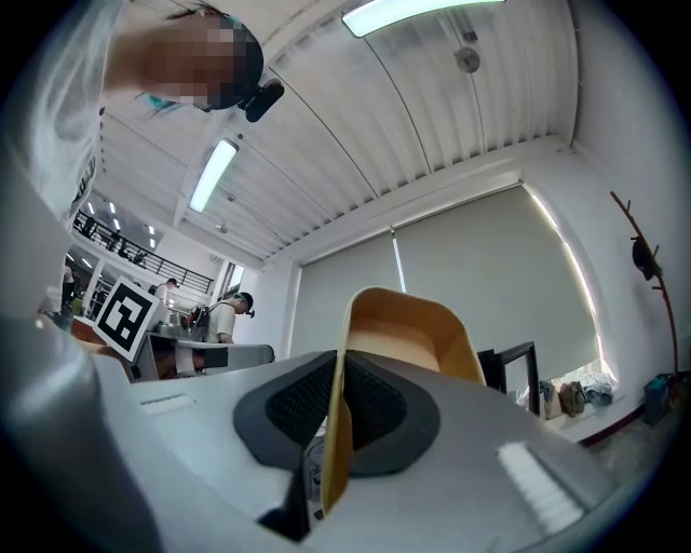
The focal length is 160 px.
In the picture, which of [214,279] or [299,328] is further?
[214,279]

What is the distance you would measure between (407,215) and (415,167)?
560 mm

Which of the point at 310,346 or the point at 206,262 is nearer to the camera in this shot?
the point at 310,346

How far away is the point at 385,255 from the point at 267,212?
1.753 metres

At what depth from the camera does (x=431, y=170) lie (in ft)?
5.170

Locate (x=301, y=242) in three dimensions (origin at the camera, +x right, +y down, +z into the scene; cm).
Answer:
(-71.5, -49.0, 265.2)

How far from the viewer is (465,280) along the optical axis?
1.306m

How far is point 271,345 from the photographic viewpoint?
2258mm

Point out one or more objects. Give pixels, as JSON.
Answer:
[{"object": "container", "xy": [405, 335]}]

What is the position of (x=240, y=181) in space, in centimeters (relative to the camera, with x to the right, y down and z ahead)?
(-128.1, -110.3, 165.9)

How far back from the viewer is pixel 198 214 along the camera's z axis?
2002mm

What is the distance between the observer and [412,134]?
124.8cm

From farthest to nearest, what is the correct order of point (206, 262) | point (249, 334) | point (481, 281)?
point (206, 262), point (249, 334), point (481, 281)

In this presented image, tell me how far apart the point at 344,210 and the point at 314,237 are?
0.647 m

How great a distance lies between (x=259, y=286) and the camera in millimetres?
3136

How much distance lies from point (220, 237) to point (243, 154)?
1781 mm

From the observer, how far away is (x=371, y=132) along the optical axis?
126.6cm

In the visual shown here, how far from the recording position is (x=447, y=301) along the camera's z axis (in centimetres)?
134.5
